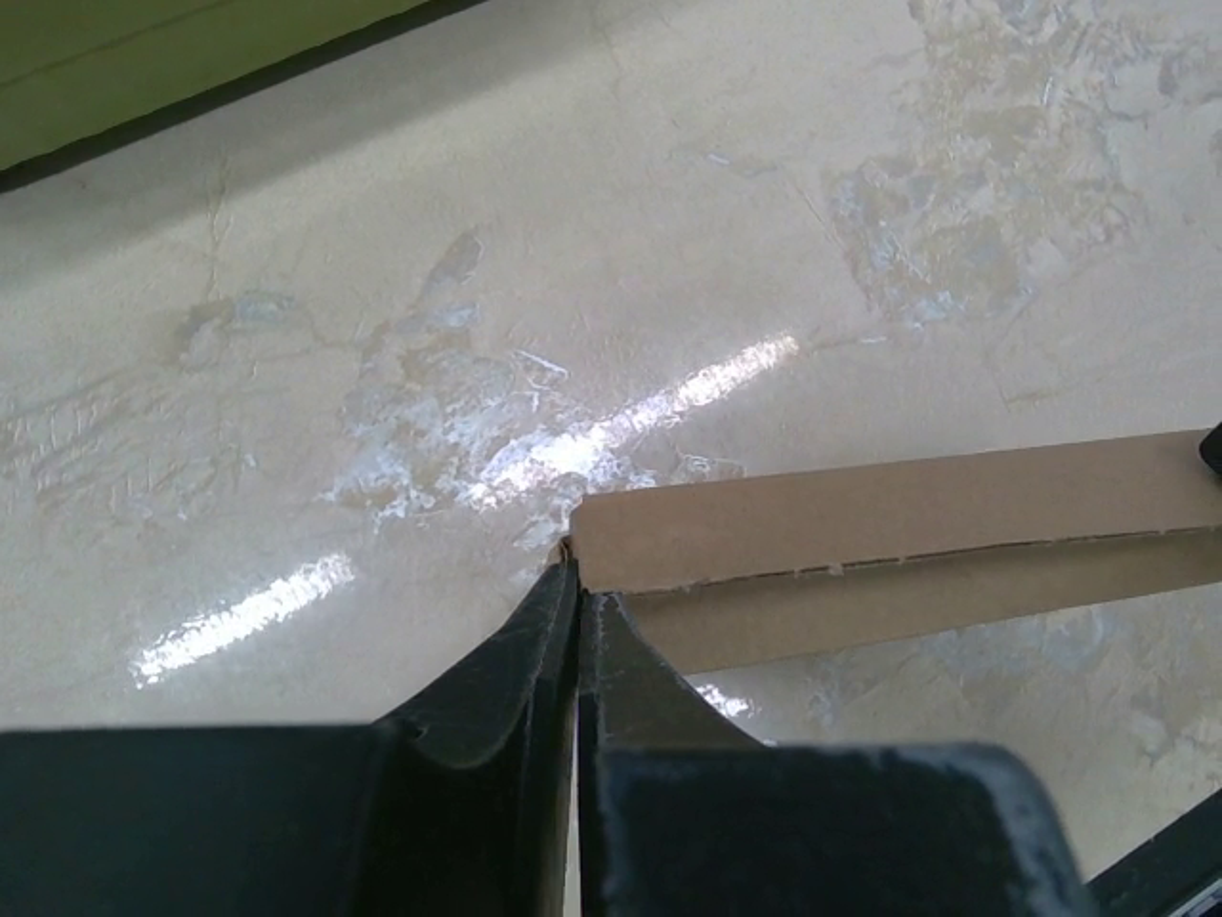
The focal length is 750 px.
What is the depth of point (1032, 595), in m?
0.165
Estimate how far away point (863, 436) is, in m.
0.300
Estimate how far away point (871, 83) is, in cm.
32.3
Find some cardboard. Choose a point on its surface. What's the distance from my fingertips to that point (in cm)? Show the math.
Where the fingertips would meet: at (581, 587), depth ≈ 14.8 cm
Cardboard: at (816, 562), depth ≈ 14.6 cm
Forward = object depth − fingertip depth = 14.6 − 14.8 = -0.2 cm
Right of the fingertips ≈ 4.6 cm
Down from the fingertips ≈ -0.5 cm
Total distance = √(forward² + right² + down²) = √((-0.2)² + 4.6² + (-0.5)²) = 4.6 cm
